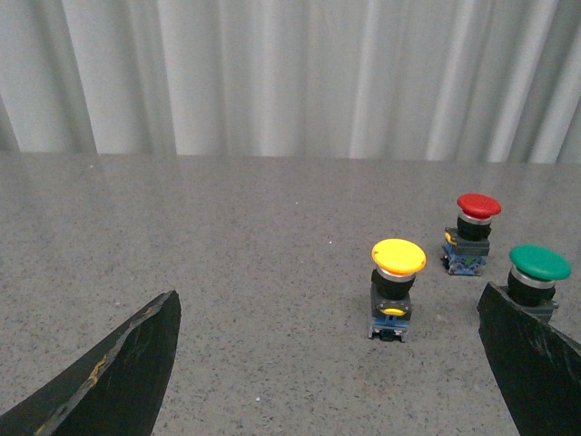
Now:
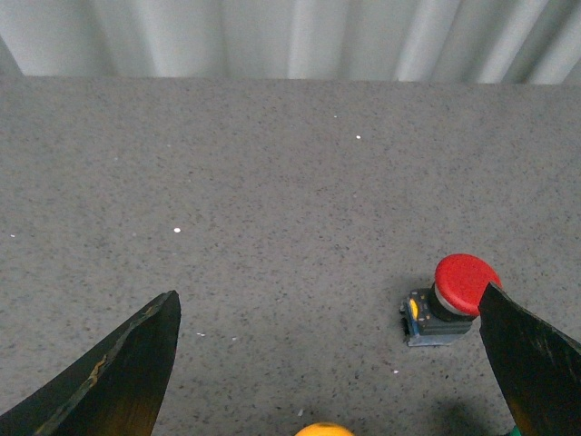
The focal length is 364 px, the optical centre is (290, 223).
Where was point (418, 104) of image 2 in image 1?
[444, 168]
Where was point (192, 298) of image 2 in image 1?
[297, 244]
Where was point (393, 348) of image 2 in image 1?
[437, 272]
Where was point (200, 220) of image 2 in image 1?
[298, 213]
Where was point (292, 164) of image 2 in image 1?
[357, 192]
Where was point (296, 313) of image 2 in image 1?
[367, 254]
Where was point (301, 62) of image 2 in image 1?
[358, 145]
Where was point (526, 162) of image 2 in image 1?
[530, 195]
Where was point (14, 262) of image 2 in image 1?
[184, 225]
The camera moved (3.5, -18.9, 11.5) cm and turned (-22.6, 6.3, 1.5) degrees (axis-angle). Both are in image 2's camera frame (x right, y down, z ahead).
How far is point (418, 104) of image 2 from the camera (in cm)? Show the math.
Match in image 1: (444, 168)
Lens distortion: small
With the camera's turn undone = (444, 168) rotated by (22.6, -6.3, -1.5) degrees = (414, 5)
Shift in y = 5 - 104 = -99 px
Pixels from centre = 5 - 223 = -218 px
Depth = (focal length × move down - pixels from centre × move ahead) / shift = (364 × (-18.9) - (-218) × 11.5) / (-99) = (-6879.6 - (-2507)) / (-99) = -4372.6 / (-99) = 44.2 cm
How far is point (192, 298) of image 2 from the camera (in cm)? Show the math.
Match in image 1: (297, 244)
Lens distortion: small
With the camera's turn undone = (297, 244) rotated by (22.6, -6.3, -1.5) degrees = (254, 96)
Shift in y = 96 - 298 = -202 px
Pixels from centre = 96 - 223 = -127 px
Depth = (focal length × move down - pixels from centre × move ahead) / shift = (364 × (-18.9) - (-127) × 11.5) / (-202) = (-6879.6 - (-1460.5)) / (-202) = -5419.1 / (-202) = 26.8 cm
